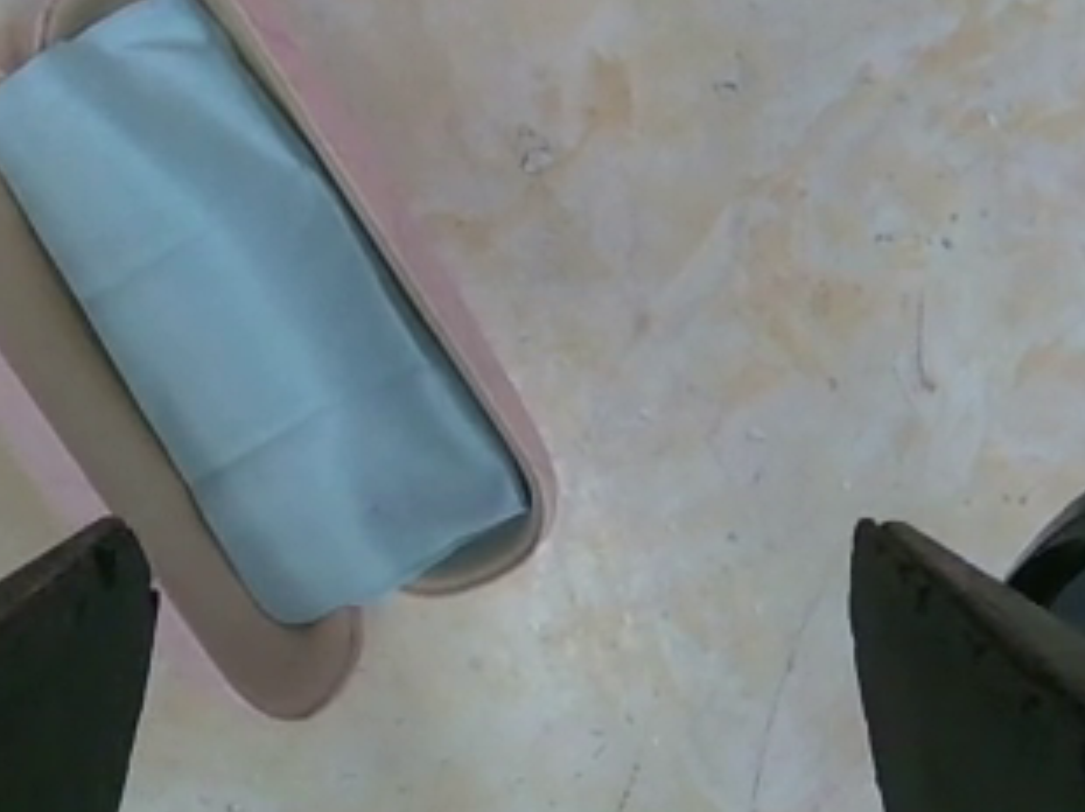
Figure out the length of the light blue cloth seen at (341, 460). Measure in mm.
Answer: Roughly 138mm
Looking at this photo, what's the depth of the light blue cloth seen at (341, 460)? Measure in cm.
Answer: Roughly 31.3cm
